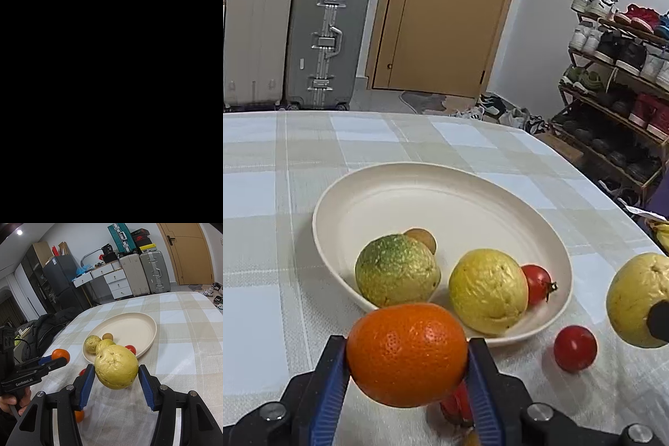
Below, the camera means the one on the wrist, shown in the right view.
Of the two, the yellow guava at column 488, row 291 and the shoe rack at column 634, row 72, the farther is the shoe rack.
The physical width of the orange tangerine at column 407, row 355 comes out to 1.5 in.
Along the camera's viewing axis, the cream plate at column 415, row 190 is 12.3 in out.
